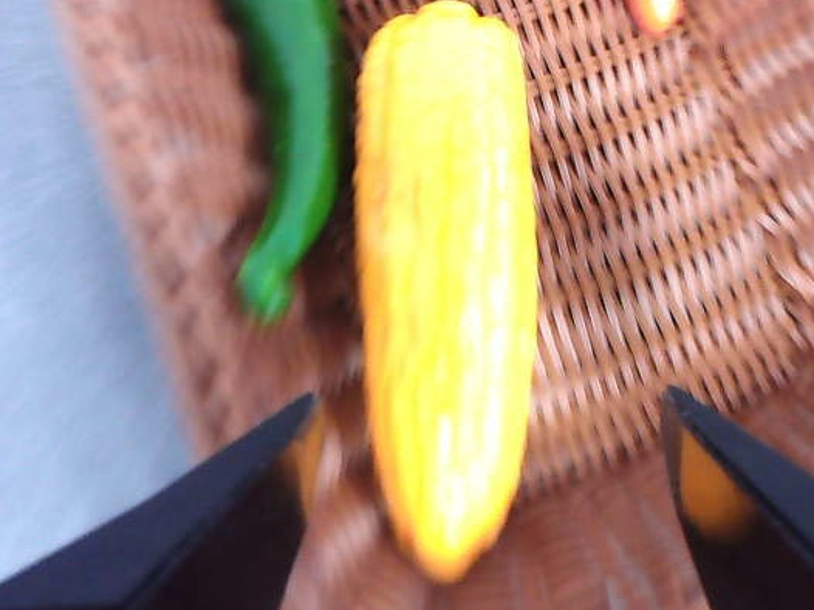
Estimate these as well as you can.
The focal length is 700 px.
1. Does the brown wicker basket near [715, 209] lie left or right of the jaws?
Pretty sure it's right.
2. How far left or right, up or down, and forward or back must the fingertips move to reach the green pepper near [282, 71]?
The move is 0.060 metres left, 0.046 metres up and 0.096 metres forward.
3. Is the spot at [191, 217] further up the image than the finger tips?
Yes.
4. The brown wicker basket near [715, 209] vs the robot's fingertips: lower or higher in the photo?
In the photo, the brown wicker basket near [715, 209] appears higher than the robot's fingertips.
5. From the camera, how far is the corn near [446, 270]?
Roughly 0.165 metres.
